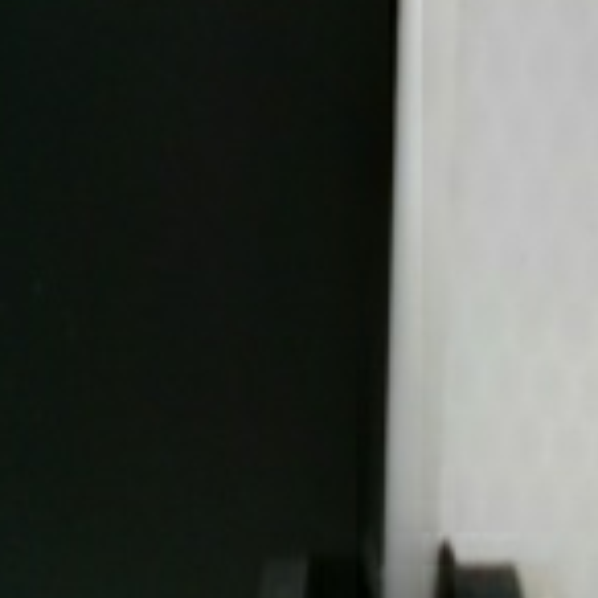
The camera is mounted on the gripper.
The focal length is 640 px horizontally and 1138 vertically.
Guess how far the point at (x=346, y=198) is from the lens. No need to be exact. 10 centimetres.
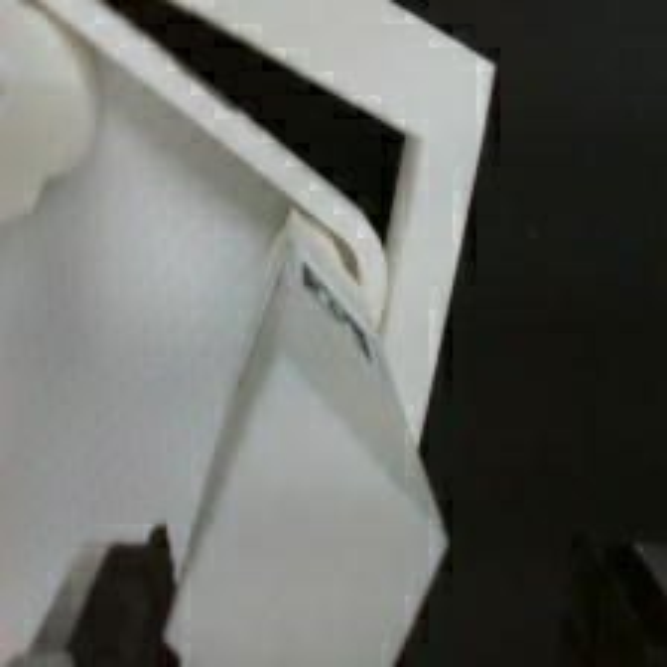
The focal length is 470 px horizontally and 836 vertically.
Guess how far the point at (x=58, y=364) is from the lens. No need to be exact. 19 centimetres.
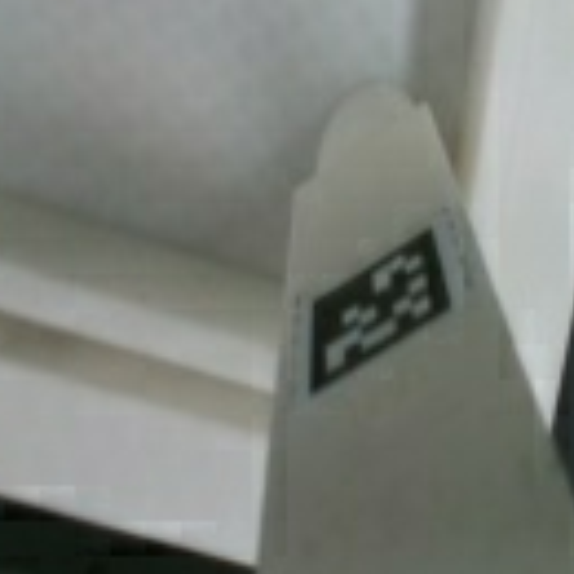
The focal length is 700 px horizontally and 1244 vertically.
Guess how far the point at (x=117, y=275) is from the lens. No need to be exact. 17 centimetres.
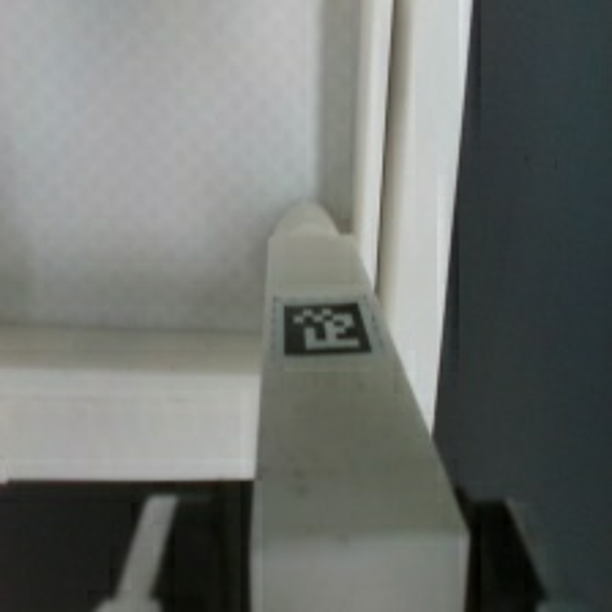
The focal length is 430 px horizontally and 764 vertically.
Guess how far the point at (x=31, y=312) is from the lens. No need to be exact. 18 centimetres.
